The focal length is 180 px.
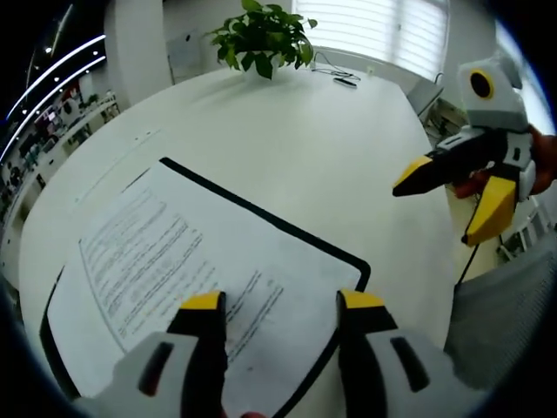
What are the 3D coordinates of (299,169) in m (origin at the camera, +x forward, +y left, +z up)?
(0.227, -0.024, 0.051)

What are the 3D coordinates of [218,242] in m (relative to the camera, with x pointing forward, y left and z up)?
(0.151, 0.054, -0.029)

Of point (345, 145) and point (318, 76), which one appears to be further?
point (318, 76)

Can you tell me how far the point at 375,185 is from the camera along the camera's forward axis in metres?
0.213

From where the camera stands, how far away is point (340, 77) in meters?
0.738

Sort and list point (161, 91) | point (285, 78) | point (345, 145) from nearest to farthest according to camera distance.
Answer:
1. point (345, 145)
2. point (285, 78)
3. point (161, 91)

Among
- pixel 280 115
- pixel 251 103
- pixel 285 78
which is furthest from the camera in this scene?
pixel 285 78

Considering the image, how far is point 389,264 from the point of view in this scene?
0.482 feet

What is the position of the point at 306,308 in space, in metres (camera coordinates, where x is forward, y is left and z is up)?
(0.117, -0.019, -0.071)

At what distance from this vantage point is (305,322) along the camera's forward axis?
0.362 ft

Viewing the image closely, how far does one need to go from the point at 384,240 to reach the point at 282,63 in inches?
29.64

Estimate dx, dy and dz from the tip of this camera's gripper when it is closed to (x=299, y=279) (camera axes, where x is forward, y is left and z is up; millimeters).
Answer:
(17, -11, 6)

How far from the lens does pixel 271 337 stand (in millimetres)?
104

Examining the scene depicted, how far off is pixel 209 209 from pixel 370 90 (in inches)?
32.21

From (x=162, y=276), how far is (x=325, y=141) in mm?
283

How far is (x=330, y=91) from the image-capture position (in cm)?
49.0

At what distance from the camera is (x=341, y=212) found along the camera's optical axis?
0.185 metres

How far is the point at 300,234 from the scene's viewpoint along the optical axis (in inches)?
6.57

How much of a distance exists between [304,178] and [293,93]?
37.4cm

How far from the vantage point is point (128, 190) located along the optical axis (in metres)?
0.194

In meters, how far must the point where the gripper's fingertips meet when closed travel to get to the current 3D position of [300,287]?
0.017

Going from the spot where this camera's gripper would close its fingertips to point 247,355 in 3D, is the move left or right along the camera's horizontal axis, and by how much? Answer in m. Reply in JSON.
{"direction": "left", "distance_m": 0.026}

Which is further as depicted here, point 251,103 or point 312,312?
point 251,103

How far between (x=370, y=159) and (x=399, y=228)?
0.124 meters

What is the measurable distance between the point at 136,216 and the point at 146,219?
2.1 centimetres

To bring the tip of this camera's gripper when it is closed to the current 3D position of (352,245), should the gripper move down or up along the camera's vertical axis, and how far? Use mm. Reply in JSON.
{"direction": "up", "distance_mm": 25}

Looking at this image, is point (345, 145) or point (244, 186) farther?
point (345, 145)
